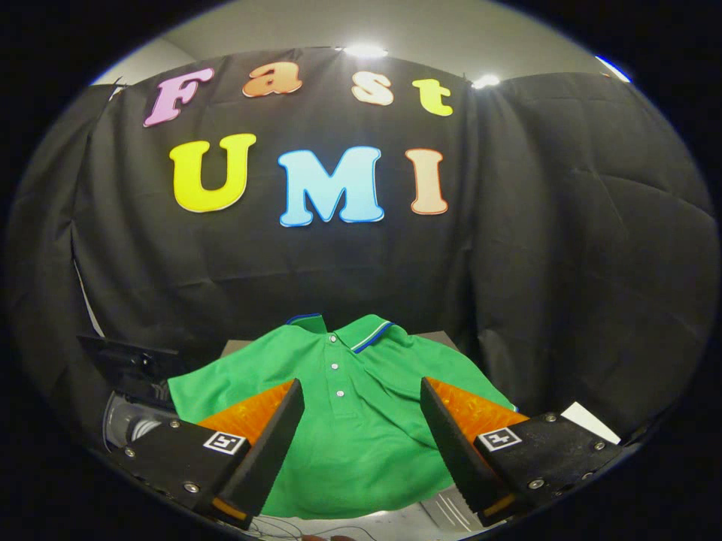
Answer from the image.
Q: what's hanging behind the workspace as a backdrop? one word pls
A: Curtain
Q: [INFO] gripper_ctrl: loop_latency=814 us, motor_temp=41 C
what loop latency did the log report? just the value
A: 814 us
Q: Roughly how far is the spot at pixel (x=180, y=220) from the green polo shirt at (x=359, y=420) in the actual scene in mm? No need to be exact. Answer in a sentence.
A: That's roughly 887 millimetres.
Q: Please determine how far apart the spot at pixel (x=539, y=235) and the spot at pixel (x=416, y=228) are. Give it in mm. No need to be exact. Tell me briefly.
A: Roughly 476 millimetres in a straight line.
Q: Let me know how far beyond the spot at pixel (x=416, y=228) the spot at pixel (x=470, y=310) sits along the viewing direction. Give it in mm. No need to be exact. Tell me briefly.
A: Looks like 149 millimetres.
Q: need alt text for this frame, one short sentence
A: Two gripper fingers with orange inserts reach toward a green polo shirt beneath colorful letters reading Fast UMI.
Q: Which has the larger distance to the camera, the green polo shirt at (x=359, y=420) or the spot at pixel (x=539, y=235)? Answer in a sentence.
A: It's the spot at pixel (x=539, y=235).
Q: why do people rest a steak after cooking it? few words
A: So it keeps its juices
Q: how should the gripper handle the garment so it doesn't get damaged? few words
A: Pinch the fabric gently, don't yank
